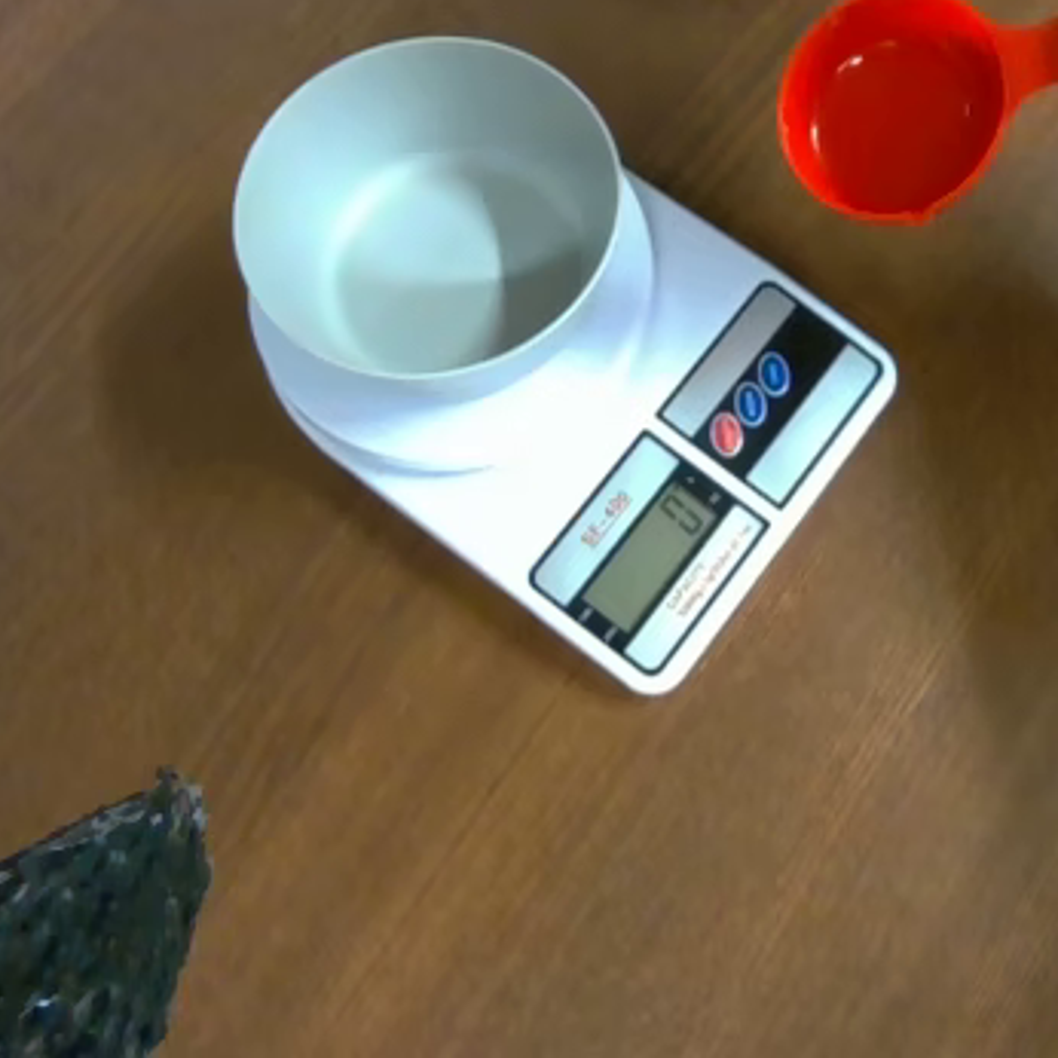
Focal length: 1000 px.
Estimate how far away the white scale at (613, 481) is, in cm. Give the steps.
True span: about 15.1 cm
Edge pixels: (435, 537), (680, 209)
Span in pixels = sqrt((680 - 435)^2 + (537 - 209)^2) = 409 px
Depth = focal length * true span / span in pixels = 1000 * 15.1 / 409 = 36.9 cm
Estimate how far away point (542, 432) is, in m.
0.34
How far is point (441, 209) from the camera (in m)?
0.35
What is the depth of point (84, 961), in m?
0.08
